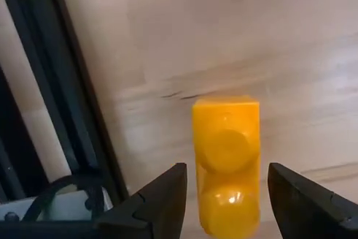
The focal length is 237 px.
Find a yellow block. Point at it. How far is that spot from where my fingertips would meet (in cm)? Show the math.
Where the fingertips would meet: pixel (230, 174), depth ≈ 11.0 cm
Yellow block: pixel (225, 172), depth ≈ 9.8 cm
Forward = object depth - fingertip depth = 9.8 - 11.0 = -1.2 cm
Right of the fingertips ≈ -0.3 cm
Down from the fingertips ≈ -0.3 cm
Straight-line distance = √(forward² + right² + down²) = √((-1.2)² + (-0.3)² + (-0.3)²) = 1.3 cm
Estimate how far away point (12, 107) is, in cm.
14.5
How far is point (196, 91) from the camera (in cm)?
14.7
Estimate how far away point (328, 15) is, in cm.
13.2
